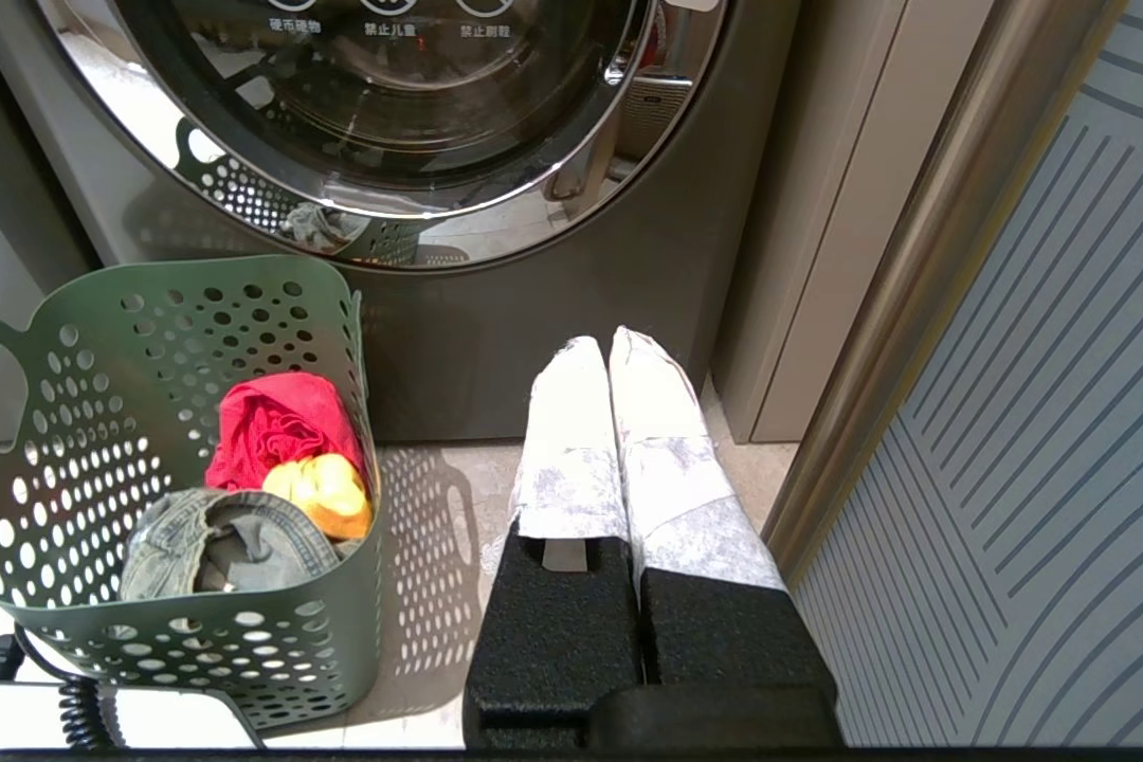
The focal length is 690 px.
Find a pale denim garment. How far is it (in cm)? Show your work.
Position in the image: (220, 541)
Endpoints: (128, 547), (320, 532)
Size in the image = sqrt((320 - 128)^2 + (547 - 532)^2) = 193 px
Real size ≈ 17.5 cm
Depth = focal length * real size / size in the image = 690 * 17.5 / 193 = 62.6 cm
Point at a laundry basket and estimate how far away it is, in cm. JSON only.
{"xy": [149, 334], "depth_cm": 67.8}
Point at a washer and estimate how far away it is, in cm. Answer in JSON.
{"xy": [497, 149], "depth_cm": 60.5}
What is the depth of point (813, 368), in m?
0.800
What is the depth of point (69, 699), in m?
0.408
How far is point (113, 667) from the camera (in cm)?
45.4
